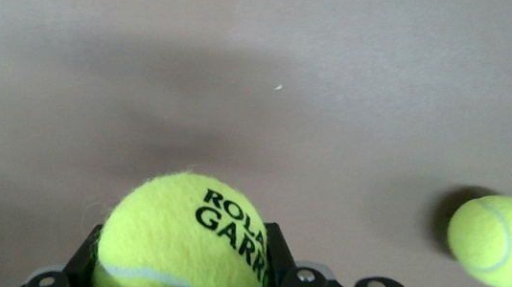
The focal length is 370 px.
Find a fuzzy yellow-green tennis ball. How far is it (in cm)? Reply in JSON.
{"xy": [182, 265], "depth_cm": 10.5}
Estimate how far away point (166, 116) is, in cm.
34.5
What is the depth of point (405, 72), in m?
0.308
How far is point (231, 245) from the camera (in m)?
0.112
